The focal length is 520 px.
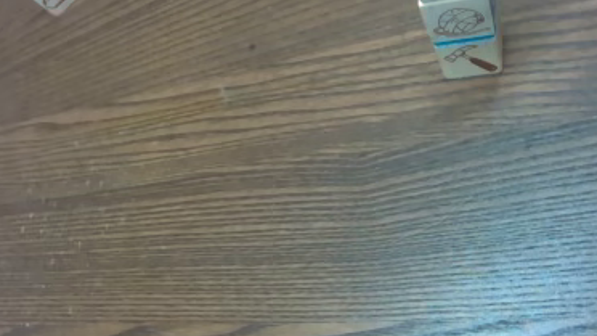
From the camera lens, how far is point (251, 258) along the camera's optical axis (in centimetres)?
28.7

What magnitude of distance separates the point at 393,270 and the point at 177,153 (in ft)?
0.548

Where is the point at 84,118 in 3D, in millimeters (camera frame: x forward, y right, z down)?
(399, -160, -37)

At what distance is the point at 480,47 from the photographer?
9.82 inches

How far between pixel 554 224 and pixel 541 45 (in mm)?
95

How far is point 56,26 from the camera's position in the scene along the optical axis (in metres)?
0.467

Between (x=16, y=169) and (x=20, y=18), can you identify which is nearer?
(x=16, y=169)

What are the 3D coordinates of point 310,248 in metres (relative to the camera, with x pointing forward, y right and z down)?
(0.273, 0.007, 0.042)

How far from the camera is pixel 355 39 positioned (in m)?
0.317

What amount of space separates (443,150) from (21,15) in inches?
16.90

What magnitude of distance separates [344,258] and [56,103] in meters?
0.284

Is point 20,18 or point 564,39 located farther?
point 20,18

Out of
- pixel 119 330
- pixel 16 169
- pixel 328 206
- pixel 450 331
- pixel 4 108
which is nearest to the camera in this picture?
pixel 450 331

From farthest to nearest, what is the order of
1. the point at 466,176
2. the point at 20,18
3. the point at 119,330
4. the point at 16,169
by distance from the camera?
1. the point at 20,18
2. the point at 16,169
3. the point at 119,330
4. the point at 466,176

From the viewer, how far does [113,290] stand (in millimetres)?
320

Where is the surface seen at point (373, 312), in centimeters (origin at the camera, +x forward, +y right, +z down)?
(24.5, 3.6, 6.9)

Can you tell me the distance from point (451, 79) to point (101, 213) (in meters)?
0.238

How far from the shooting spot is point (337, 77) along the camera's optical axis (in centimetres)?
31.0

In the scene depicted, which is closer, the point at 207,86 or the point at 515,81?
the point at 515,81

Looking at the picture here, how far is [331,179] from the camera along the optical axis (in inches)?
11.21

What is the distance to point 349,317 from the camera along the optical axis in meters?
0.249

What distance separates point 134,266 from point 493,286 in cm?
21.0

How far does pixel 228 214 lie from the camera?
0.305 meters
